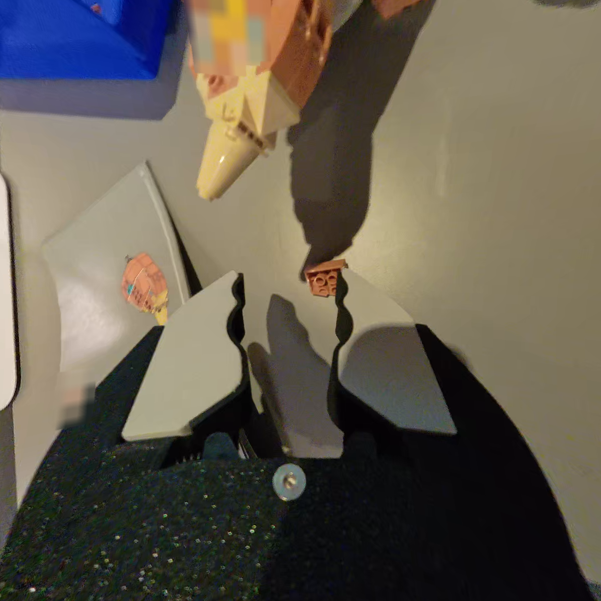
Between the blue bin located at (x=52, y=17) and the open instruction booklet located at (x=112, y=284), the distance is 0.164 m.
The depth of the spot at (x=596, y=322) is 0.141 m.
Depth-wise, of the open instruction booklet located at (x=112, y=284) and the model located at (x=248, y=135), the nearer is the model.
